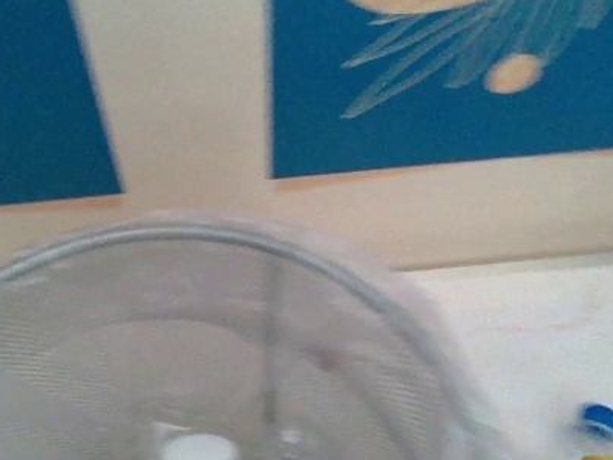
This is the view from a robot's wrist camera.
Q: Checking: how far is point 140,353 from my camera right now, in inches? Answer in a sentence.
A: Point 140,353 lies at roughly 12.8 inches from the camera.
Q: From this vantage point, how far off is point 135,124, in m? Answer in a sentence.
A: From where the picture was taken, point 135,124 is about 0.452 meters away.
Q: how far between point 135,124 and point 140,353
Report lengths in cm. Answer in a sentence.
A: The segment joining point 135,124 and point 140,353 has a length of 19.8 centimeters.
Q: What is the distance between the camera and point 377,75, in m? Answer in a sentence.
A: From where the picture was taken, point 377,75 is about 0.457 meters away.
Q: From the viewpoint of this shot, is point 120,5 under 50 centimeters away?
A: yes
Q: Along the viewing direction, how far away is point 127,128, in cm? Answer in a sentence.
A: The estimated depth of point 127,128 from the camera is 45.3 centimeters.
